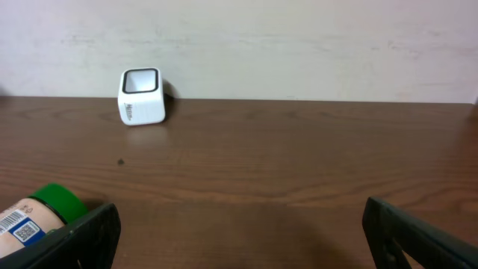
If a waterline drawn on the image rose steadily from its bottom edge, which of the white barcode scanner or the green cap at (54, 194) would it reach first?
(A) the white barcode scanner
(B) the green cap

(B)

Were the two exactly the same model, which would appear tinier in this gripper's view, the white barcode scanner or the green cap at (54, 194)?
(A) the green cap
(B) the white barcode scanner

(B)

Measuring the white barcode scanner's sideways offset from the gripper along the camera's right-to-left axis, is it negative or positive?
(A) positive
(B) negative

(A)

If you had to point to where the white barcode scanner is, would you point left or right of centre?
(A) left
(B) right

(A)

If they were matching objects, which would take up fewer pixels in this wrist-camera shot, the white barcode scanner or the green cap at (54, 194)?
(A) the white barcode scanner
(B) the green cap

(A)

